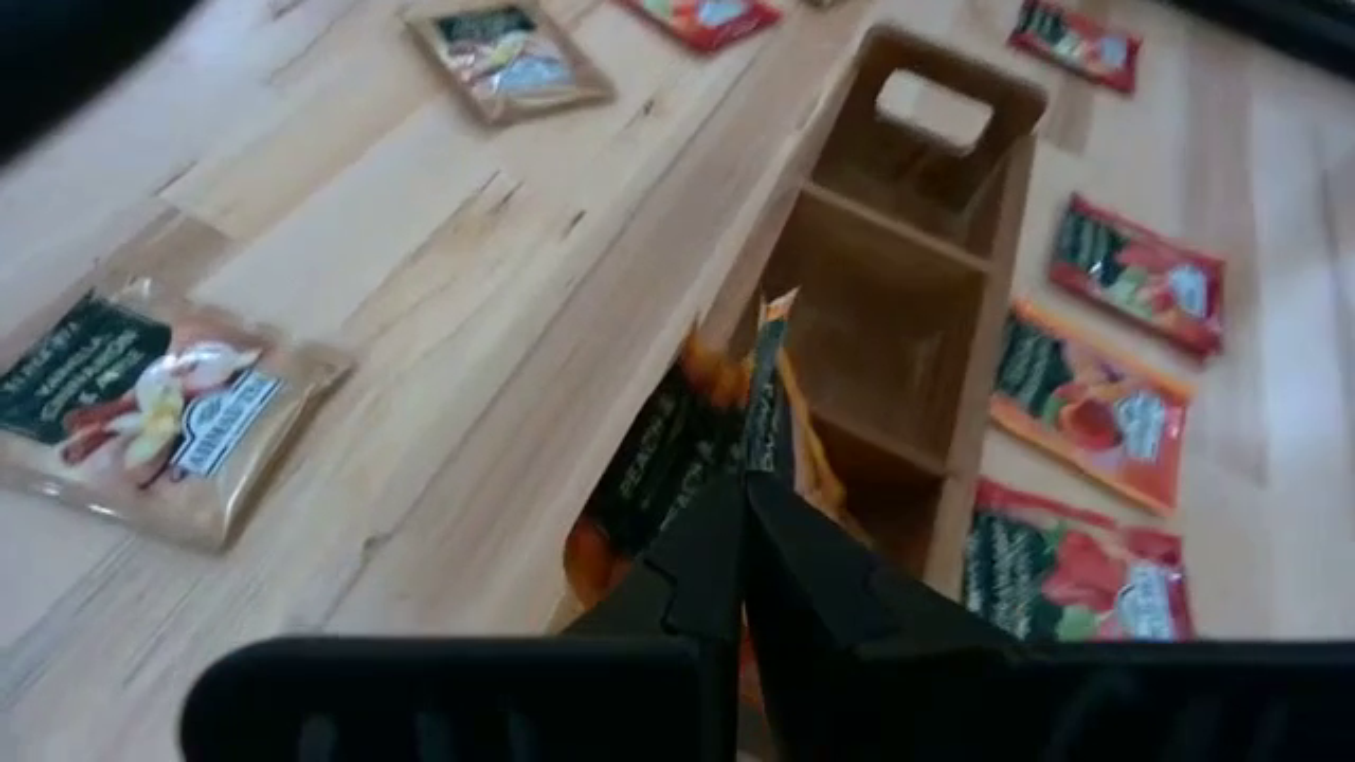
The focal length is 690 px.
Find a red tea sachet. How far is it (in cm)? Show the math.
Position in the image: (1116, 263)
Endpoints: (1056, 239), (1220, 313)
Span in the image = sqrt((1220 - 1056)^2 + (313 - 239)^2) = 180 px
Real span ≈ 7.6 cm
Distance from the camera = focal length * real span / span in the image = 690 * 7.6 / 180 = 29.1 cm
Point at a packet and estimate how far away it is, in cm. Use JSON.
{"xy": [157, 392], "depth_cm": 18.5}
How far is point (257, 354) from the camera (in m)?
0.20
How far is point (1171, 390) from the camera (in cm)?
26.4
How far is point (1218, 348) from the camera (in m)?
0.28
